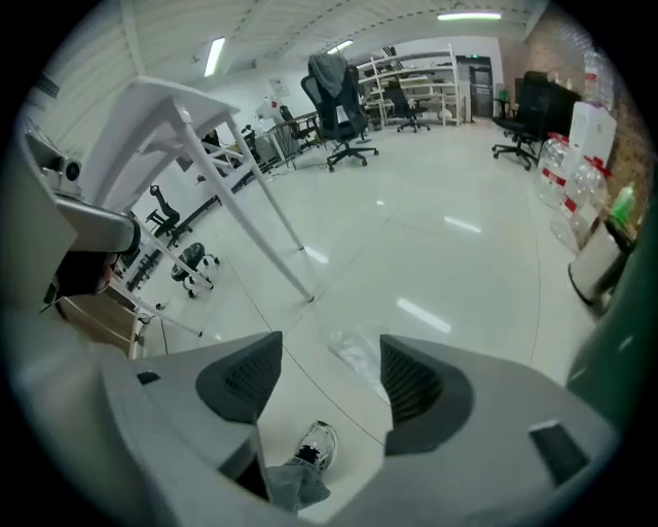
| the bag at column 357, row 351 distance from lens | 17 inches. |
| the spot at pixel column 368, row 133 range from camera | 115 inches. |
| the spot at pixel column 293, row 259 compared to the spot at pixel column 457, row 297, nearer | The spot at pixel column 457, row 297. |
| depth of the spot at pixel column 205, row 185 | 107 inches. |
| nearer to lens (the spot at pixel column 188, row 270 / the spot at pixel column 386, row 152) | The spot at pixel column 188, row 270. |
| depth of the spot at pixel column 195, row 192 | 104 inches. |
| the spot at pixel column 188, row 270 to the bag at column 357, row 351 straight line | 39 inches. |
